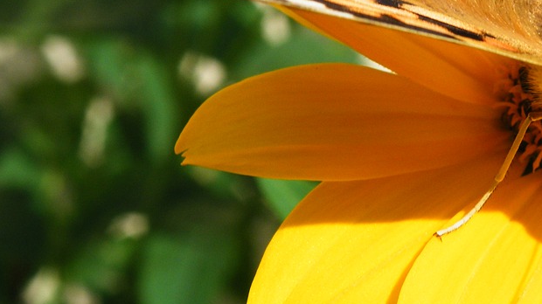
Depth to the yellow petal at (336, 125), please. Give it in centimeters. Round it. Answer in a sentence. Its depth is about 11 centimetres.
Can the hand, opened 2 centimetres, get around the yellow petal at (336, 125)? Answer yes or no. Yes.
